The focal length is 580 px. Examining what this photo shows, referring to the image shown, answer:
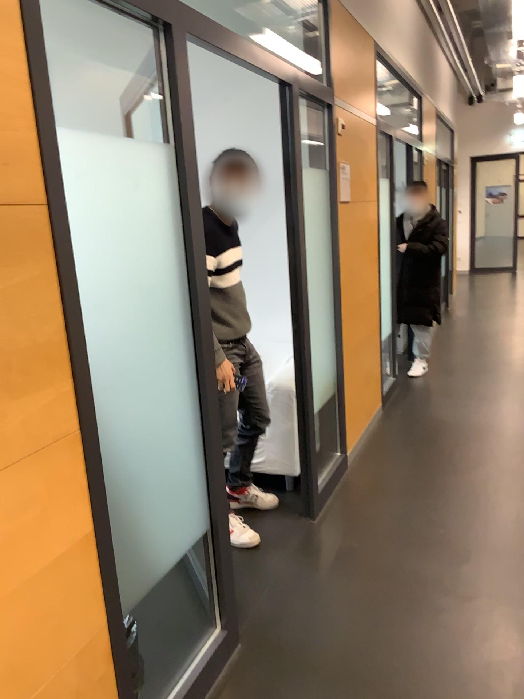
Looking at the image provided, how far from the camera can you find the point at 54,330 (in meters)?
1.25

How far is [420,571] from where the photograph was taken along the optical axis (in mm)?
2449

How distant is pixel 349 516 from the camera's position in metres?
2.93

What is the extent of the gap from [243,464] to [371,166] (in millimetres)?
2313

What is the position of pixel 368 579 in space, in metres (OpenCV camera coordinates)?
(0.45, 0.99, 2.42)

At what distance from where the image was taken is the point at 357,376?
3836 millimetres

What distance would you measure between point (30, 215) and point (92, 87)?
136 inches

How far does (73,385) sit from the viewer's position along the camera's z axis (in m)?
1.31

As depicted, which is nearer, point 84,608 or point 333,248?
point 84,608

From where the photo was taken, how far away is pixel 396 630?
2121 mm

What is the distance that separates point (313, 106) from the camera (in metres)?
3.09

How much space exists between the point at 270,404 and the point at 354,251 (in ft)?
3.89

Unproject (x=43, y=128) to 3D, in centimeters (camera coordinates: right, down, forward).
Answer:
(-45, -44, 120)

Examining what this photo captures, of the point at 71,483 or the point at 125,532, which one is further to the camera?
the point at 125,532

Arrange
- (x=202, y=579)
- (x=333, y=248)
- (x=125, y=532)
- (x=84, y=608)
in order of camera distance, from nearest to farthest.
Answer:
(x=84, y=608)
(x=125, y=532)
(x=202, y=579)
(x=333, y=248)

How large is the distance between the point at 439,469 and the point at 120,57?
11.3 feet

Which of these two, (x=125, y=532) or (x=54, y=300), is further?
(x=125, y=532)

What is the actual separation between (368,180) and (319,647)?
3.00m

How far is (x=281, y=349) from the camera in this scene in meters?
3.95

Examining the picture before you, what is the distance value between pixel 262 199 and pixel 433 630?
2717 mm

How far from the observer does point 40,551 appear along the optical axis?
4.02ft

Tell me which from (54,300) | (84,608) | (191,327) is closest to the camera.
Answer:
(54,300)

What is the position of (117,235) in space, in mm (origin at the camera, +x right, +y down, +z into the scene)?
(-369, -275, 1492)
